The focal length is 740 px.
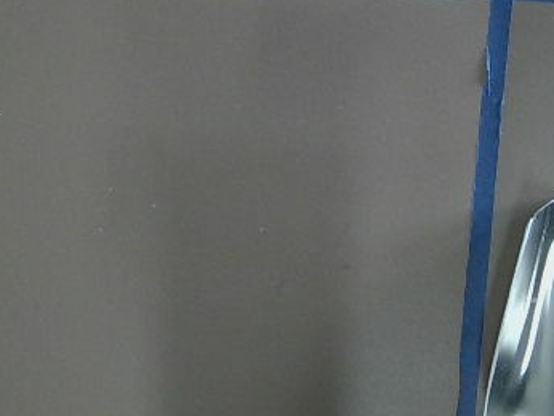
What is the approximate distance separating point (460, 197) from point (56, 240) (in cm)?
19.8

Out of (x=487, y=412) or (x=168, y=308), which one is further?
(x=168, y=308)

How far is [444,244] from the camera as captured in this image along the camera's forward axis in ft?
1.135

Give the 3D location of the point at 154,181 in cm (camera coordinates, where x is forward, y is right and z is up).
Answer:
(36.8, -5.9, 1.3)

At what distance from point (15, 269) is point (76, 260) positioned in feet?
0.103

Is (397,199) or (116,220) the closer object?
(397,199)

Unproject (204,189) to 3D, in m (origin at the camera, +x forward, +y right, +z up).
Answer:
(0.364, -0.035, 0.009)

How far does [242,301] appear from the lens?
365 millimetres

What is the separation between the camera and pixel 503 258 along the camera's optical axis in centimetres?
34.2

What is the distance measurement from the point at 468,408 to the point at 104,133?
21.9 centimetres

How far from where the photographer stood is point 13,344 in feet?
1.267

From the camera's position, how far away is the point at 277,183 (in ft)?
1.175

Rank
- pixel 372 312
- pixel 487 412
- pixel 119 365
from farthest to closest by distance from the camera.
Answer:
pixel 119 365 > pixel 372 312 > pixel 487 412

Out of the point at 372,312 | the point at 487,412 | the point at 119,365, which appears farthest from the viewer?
the point at 119,365

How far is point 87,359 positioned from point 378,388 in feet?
0.470

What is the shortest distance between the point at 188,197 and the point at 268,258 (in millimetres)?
49

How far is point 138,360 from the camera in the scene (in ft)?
1.233

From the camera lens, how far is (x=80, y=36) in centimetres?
37.0

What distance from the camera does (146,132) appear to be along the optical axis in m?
0.367

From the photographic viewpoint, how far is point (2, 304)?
386 millimetres

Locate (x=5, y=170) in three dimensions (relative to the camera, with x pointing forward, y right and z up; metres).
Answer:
(0.381, -0.134, 0.019)

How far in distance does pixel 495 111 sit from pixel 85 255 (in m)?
0.211
